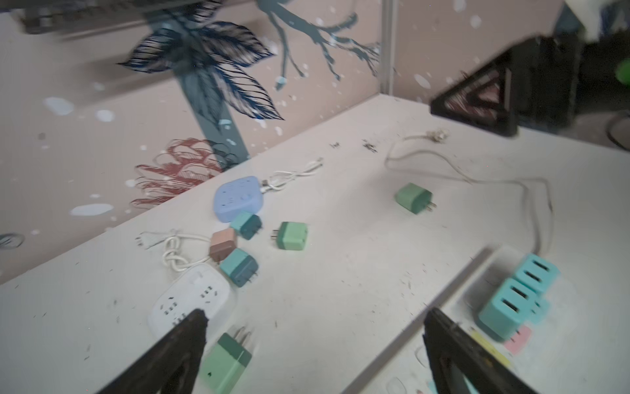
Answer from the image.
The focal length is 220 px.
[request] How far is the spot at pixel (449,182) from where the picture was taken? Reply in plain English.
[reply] In camera coordinates, the spot at pixel (449,182) has a depth of 43.6 centimeters.
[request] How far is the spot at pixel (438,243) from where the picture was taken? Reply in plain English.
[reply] In camera coordinates, the spot at pixel (438,243) has a depth of 34.4 centimeters.
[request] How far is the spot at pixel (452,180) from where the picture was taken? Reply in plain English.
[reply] In camera coordinates, the spot at pixel (452,180) has a depth of 43.8 centimeters.
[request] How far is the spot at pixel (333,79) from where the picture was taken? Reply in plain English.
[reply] In camera coordinates, the spot at pixel (333,79) has a depth of 72.9 centimeters.
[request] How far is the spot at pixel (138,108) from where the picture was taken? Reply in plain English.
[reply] In camera coordinates, the spot at pixel (138,108) has a depth of 47.3 centimeters.
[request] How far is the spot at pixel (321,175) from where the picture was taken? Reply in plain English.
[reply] In camera coordinates, the spot at pixel (321,175) has a depth of 51.8 centimeters.
